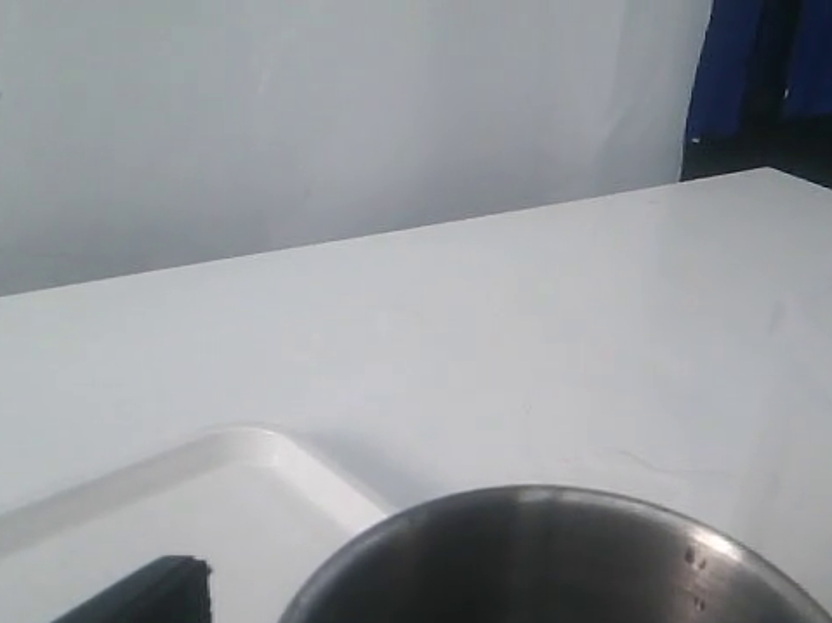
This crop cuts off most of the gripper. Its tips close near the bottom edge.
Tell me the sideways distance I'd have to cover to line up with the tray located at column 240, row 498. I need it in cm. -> Left 11.9 cm.
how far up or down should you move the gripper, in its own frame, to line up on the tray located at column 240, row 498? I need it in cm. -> Down 9.6 cm.
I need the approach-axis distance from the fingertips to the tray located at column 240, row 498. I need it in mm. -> About 208 mm.
